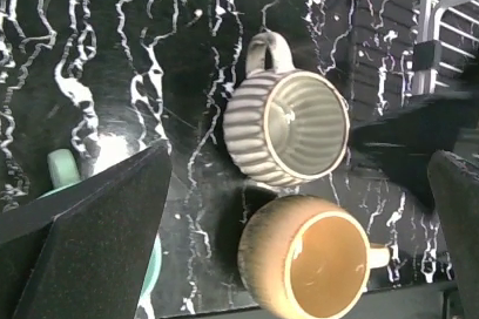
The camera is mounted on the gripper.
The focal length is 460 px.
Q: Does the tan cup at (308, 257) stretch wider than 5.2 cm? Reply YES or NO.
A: YES.
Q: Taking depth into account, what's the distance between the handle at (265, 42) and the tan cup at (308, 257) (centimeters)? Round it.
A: That's roughly 19 cm.
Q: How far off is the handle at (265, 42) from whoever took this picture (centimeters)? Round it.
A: Close to 37 cm.
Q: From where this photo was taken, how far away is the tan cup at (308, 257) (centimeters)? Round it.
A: Maybe 41 cm.
